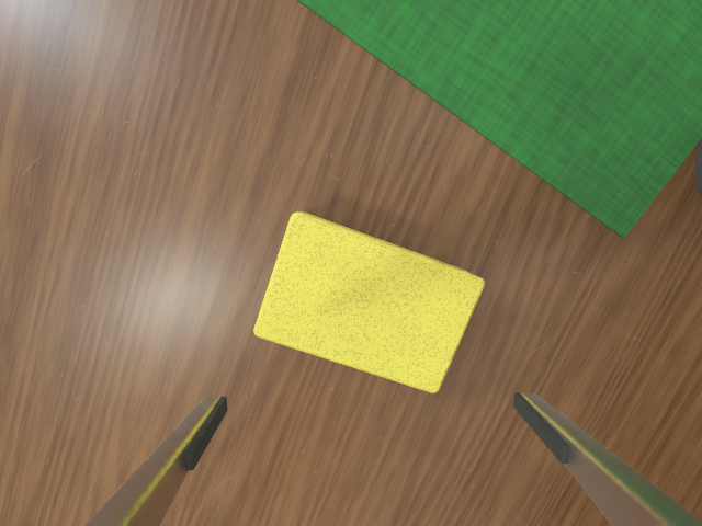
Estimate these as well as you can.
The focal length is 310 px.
Q1. how far in front of the tool tip is the sponge located at 366,302, along the approach
Give it in m.
A1. 0.060 meters in the pointing direction.

Q2. Looking at the image, how far left or right of the fingertips is point 676,112? Give it in m.
A2. That's 0.195 meters right.

Q3. how far is point 343,522 off the gripper centerline, left or right? Give it in m.
A3. Roughly 0.011 meters left.

